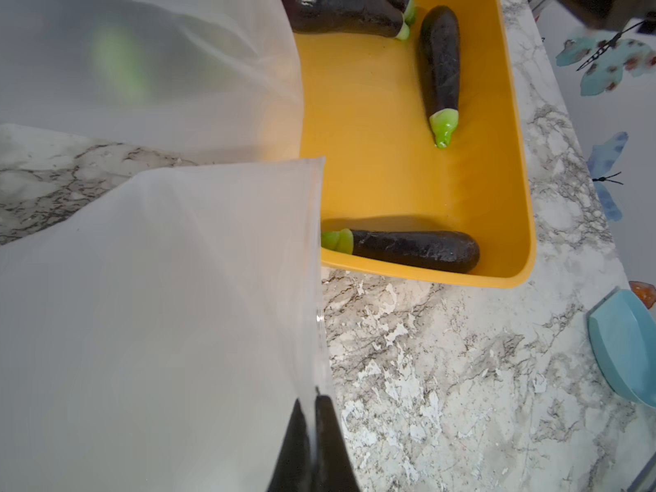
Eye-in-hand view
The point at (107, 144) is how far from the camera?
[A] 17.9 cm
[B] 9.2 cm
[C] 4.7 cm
[A]
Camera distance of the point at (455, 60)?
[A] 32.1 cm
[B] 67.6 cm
[A]
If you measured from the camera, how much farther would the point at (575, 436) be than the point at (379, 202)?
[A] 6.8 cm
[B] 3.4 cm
[A]
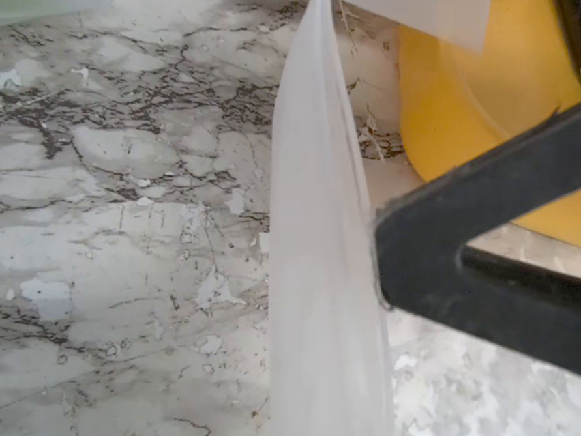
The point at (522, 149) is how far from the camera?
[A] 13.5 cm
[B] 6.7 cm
[B]
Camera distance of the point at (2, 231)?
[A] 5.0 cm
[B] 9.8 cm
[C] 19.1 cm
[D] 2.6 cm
[C]
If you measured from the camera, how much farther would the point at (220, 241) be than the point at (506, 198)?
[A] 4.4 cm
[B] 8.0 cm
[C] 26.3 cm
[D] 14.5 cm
[D]
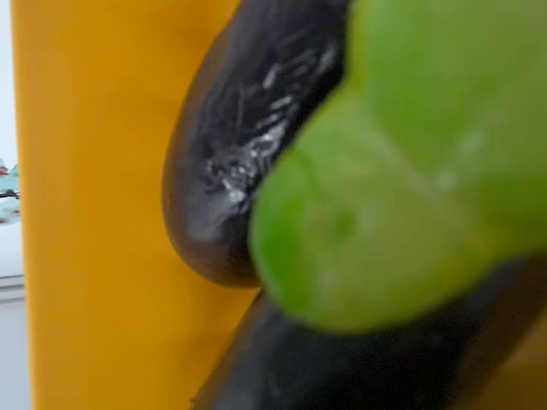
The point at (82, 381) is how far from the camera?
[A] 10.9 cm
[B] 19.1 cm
[A]
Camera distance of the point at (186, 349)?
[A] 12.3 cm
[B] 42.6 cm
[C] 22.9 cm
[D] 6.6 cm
[A]
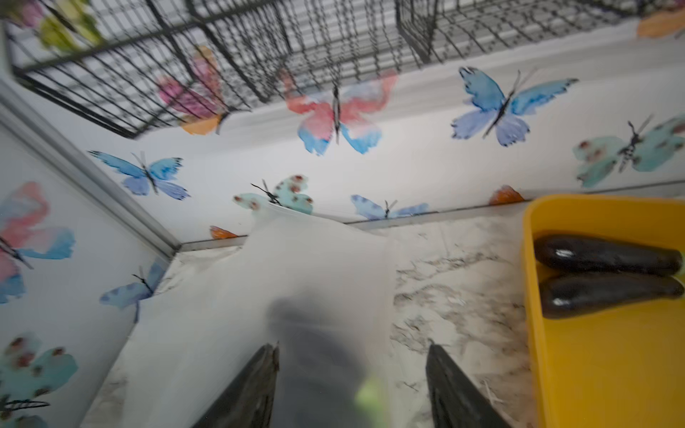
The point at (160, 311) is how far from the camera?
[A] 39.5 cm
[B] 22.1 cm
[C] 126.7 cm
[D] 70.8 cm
[A]
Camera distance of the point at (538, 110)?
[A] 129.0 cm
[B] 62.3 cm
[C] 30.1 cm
[C]
